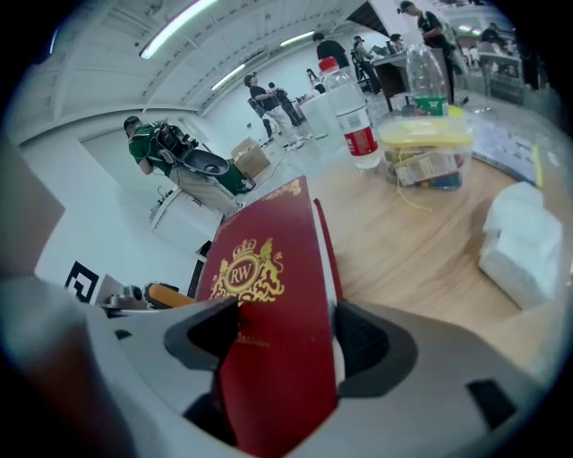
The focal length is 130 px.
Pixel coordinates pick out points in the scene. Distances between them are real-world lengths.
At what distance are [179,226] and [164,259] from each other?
0.418 metres

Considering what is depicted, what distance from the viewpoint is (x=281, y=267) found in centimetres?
9.6

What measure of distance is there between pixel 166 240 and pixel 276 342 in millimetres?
1814

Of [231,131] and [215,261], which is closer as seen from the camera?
[215,261]

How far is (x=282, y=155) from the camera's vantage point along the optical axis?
7.787ft

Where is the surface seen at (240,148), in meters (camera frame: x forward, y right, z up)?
(2.432, -0.958, 1.731)

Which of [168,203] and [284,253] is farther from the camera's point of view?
[168,203]

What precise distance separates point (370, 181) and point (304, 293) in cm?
25.8

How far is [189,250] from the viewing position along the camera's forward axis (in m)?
1.421

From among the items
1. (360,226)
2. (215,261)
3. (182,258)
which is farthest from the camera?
(182,258)

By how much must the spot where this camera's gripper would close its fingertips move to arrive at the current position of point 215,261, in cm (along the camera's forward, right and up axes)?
(2.1, -6.6, 2.3)

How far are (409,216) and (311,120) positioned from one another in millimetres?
2844

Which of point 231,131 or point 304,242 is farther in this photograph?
point 231,131

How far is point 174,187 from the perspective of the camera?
72.02 inches

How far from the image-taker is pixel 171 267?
119.6 centimetres

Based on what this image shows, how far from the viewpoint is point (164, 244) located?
4.010ft

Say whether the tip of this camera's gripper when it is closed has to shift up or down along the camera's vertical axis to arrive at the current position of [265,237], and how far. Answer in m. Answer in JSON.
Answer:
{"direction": "up", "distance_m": 0.049}

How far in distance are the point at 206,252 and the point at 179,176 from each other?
41.76 inches

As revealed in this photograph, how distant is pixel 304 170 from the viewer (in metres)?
1.474

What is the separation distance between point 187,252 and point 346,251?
72.13 inches

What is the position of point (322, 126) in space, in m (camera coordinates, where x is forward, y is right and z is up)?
(1.829, 0.578, 1.718)

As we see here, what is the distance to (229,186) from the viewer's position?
2021 millimetres

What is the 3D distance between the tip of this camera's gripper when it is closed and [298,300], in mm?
33

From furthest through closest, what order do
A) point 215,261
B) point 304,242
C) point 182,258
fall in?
point 182,258 > point 215,261 > point 304,242

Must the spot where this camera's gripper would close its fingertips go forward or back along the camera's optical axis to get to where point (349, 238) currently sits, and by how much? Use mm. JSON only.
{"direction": "forward", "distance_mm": 89}

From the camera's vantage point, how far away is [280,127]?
228.5 cm

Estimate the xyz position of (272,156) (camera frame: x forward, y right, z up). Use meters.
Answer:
(2.780, -0.324, 1.706)
